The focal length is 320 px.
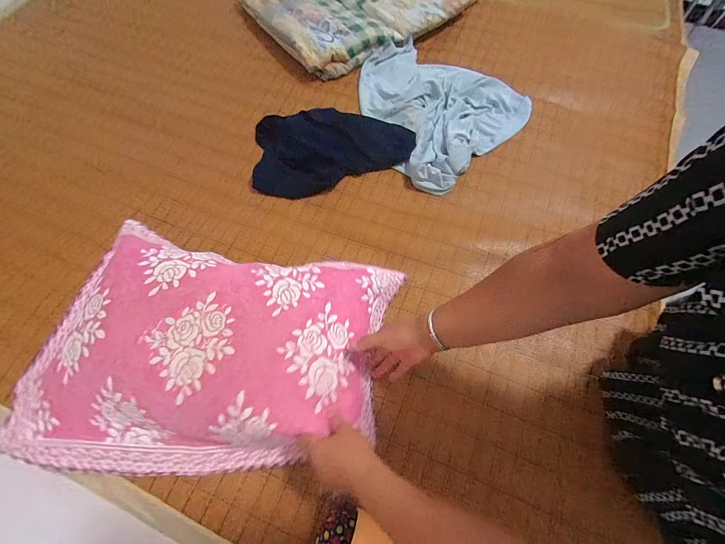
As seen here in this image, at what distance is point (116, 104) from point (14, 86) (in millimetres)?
270

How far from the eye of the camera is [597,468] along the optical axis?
0.485m

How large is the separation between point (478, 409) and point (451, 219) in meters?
0.375

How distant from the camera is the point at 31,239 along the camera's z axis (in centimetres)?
66.7

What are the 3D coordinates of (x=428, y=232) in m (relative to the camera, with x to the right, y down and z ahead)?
(0.139, -0.083, 0.675)

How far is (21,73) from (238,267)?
0.949 m

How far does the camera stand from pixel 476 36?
2.946ft

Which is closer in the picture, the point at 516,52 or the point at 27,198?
the point at 27,198

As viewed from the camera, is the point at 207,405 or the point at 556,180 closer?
the point at 207,405

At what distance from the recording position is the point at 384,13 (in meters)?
0.872

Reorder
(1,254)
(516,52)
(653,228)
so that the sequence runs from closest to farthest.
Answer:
(653,228), (1,254), (516,52)

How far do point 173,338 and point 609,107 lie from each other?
1.107 metres

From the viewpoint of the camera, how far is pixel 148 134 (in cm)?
82.0

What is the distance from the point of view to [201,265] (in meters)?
0.570

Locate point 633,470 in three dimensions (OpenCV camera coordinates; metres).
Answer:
(0.369, 0.271, 0.439)

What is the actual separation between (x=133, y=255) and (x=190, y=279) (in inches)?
4.83

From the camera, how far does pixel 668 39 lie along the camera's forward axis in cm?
86.8

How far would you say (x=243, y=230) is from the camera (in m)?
0.689

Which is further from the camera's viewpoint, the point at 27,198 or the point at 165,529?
the point at 27,198

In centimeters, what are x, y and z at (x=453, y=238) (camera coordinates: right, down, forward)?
(18.8, -7.0, 66.7)

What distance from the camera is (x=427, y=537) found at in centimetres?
29.3

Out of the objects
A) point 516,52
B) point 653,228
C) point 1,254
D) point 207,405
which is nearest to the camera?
point 653,228

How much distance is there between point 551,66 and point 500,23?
21.8 cm
